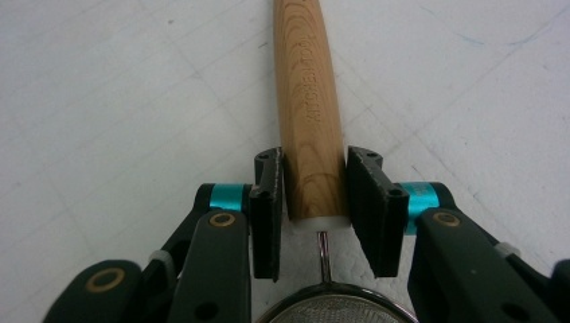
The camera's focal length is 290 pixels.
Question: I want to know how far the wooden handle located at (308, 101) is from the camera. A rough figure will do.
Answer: 97 millimetres or so.

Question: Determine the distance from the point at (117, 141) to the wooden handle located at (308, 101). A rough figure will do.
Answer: Somewhere around 81 millimetres.

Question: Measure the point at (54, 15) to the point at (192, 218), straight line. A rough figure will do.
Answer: Just about 131 millimetres.

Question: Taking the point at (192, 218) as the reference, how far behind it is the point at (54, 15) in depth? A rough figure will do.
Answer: 58 millimetres, approximately.

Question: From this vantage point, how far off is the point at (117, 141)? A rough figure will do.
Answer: Approximately 120 millimetres.

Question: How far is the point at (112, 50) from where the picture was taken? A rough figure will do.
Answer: Close to 131 millimetres.

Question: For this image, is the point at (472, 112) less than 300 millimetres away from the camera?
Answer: yes

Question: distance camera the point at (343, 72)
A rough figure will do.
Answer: 132 millimetres from the camera.

